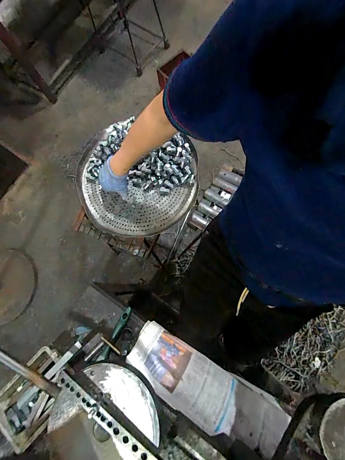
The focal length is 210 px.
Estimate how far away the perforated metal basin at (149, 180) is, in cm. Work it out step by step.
Edge pixels: (75, 177), (198, 177)
Physical size ≈ 37.5 cm
Apparent size = 198 - 75 = 123 px
Depth = focal length · physical size / apparent size = 210 · 37.5 / 123 = 64.0 cm
